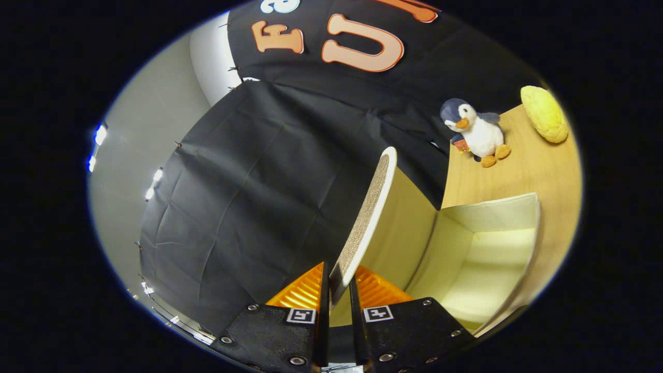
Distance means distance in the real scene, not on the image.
The distance separating the spot at pixel <258, 87> and the spot at pixel <291, 109> is roughly 39.0 cm.
The real-world distance between the spot at pixel <276, 250> and the spot at pixel <310, 181> is approximately 39.9 cm.
The spot at pixel <419, 176> sits 83.6 cm from the camera.
As far as I can tell, the spot at pixel <310, 181> is 78.7 cm from the camera.
Along the camera's viewing axis, the spot at pixel <218, 288> is 59.0 cm out.
The spot at pixel <291, 109> is at a depth of 82.0 cm.
The range from the camera to the spot at pixel <276, 250> is 69.5 cm.
